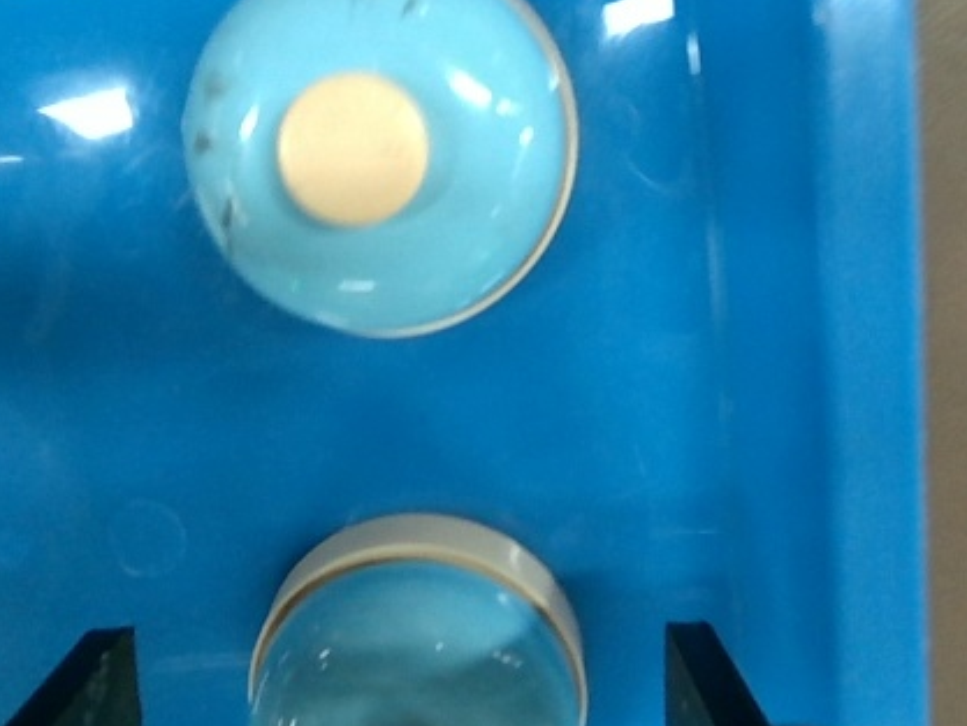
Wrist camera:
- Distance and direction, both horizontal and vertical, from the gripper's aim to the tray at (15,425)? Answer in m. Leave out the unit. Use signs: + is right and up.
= (-0.076, +0.037)
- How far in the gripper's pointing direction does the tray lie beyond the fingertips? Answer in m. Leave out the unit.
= 0.015
